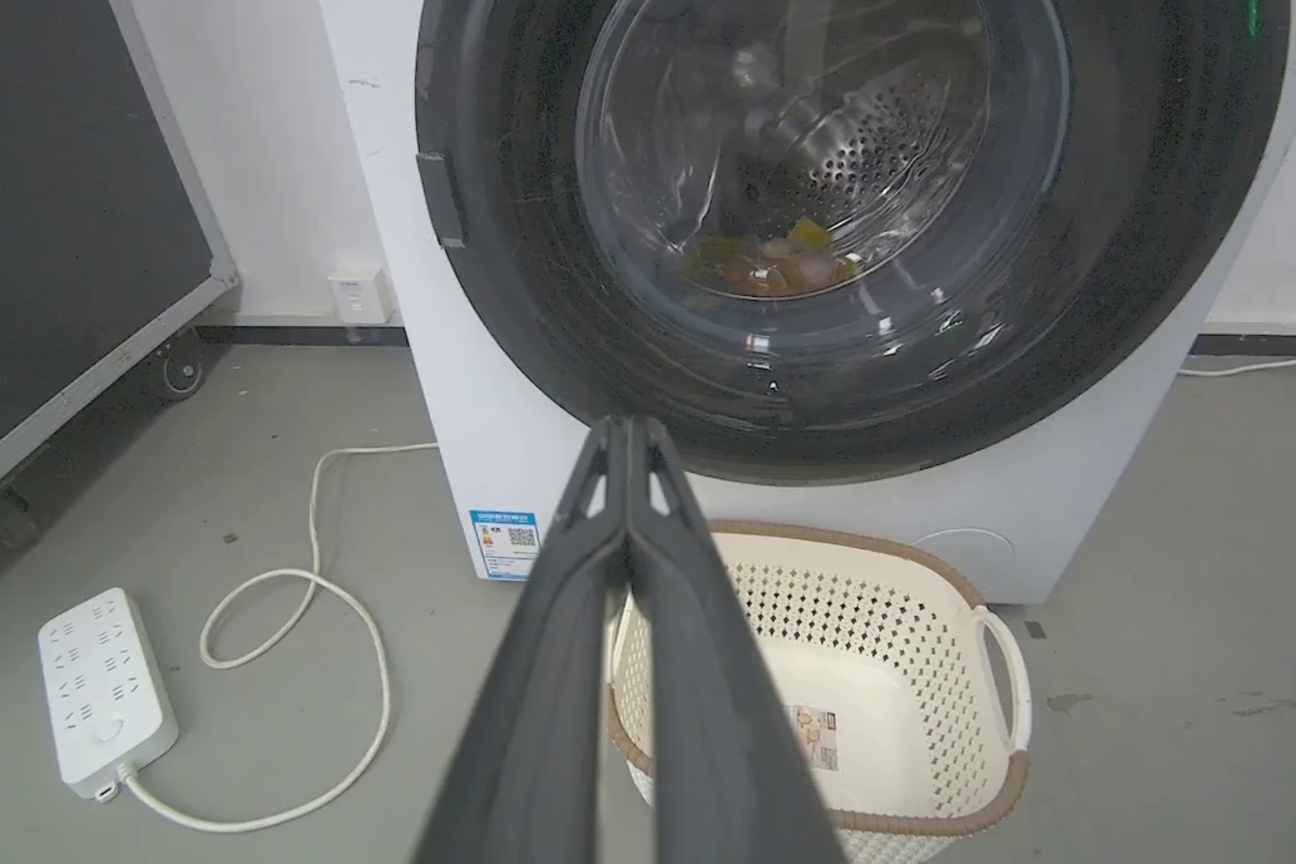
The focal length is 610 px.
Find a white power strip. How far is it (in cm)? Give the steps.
Pixel: (113, 721)
Edges: (50, 714), (159, 677)
Span in pixels = √((159 - 50)² + (714 - 677)²) = 115 px
True span ≈ 11.0 cm
Depth = focal length · true span / span in pixels = 610 · 11.0 / 115 = 58.3 cm
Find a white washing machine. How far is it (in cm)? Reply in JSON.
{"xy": [815, 207], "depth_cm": 44.7}
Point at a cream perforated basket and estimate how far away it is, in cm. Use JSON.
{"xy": [870, 617], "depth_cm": 59.2}
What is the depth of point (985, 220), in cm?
42.2
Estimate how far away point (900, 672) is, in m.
0.587
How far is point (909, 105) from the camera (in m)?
0.396
